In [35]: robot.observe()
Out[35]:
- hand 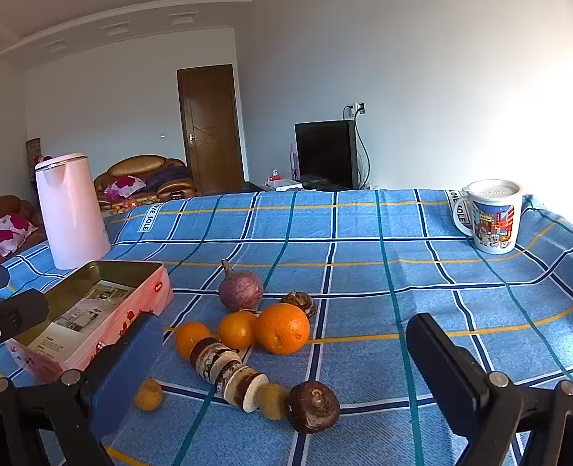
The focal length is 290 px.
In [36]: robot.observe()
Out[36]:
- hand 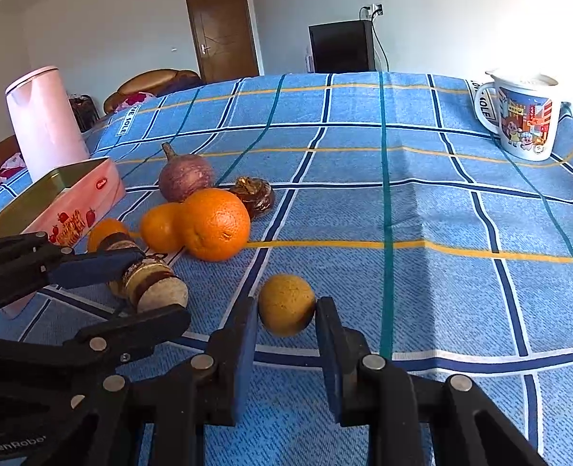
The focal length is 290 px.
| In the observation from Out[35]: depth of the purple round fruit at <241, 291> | 29.9 centimetres |
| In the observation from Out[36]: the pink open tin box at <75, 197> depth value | 22.7 centimetres |
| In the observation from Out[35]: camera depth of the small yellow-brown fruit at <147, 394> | 18.4 centimetres |
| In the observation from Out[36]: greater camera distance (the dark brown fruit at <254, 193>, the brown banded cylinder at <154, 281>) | the dark brown fruit |
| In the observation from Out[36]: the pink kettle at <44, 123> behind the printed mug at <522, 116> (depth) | 13.4 centimetres |
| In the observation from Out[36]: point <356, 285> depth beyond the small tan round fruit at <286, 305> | 3.9 centimetres |
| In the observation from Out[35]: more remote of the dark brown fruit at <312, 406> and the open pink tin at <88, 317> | the open pink tin |
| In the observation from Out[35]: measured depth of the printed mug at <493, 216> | 34.7 centimetres |
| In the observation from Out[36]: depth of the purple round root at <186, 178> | 22.5 centimetres |
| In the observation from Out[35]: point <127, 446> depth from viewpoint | 14.8 centimetres |
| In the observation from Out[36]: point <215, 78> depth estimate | 389.1 centimetres |
